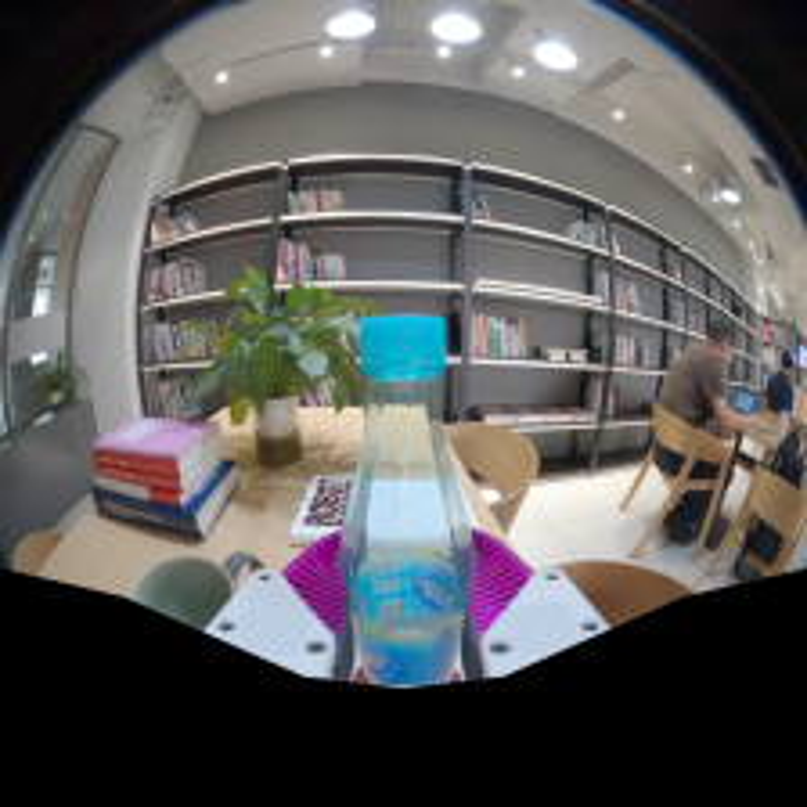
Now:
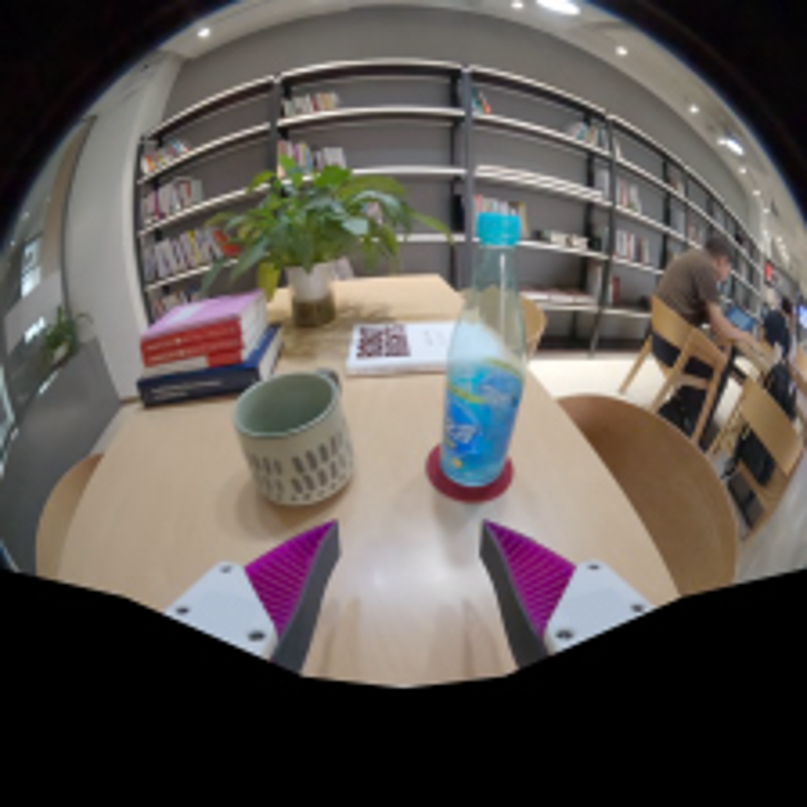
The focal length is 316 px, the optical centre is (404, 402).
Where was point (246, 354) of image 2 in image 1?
[185, 499]
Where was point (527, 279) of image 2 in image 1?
[525, 400]
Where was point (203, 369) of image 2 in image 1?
[145, 500]
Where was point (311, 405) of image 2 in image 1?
[222, 593]
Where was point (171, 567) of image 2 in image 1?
out of view
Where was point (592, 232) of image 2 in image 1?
[592, 342]
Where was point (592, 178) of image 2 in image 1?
[591, 282]
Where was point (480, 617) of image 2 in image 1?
out of view
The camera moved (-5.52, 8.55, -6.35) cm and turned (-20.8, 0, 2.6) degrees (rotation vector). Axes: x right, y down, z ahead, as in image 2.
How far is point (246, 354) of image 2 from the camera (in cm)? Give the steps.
In image 1: (185, 499)
Lens distortion: too large to triangulate
Depth ≈ 41.7 cm
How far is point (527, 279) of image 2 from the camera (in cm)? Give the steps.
In image 1: (525, 400)
Lens distortion: too large to triangulate
Depth ≈ 212.5 cm
